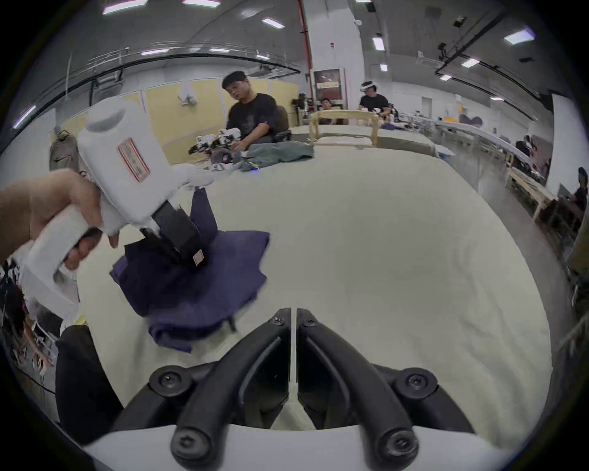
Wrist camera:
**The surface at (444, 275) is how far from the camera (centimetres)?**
Approximately 19.3 cm.

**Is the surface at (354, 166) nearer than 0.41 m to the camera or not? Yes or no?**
No.

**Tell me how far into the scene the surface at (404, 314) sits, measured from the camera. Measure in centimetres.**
Approximately 16.8 cm.

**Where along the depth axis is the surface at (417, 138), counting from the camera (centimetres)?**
Approximately 137.6 cm.

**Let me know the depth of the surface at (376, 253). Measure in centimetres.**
Approximately 25.2 cm.

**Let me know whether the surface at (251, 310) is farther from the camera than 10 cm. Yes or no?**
Yes.

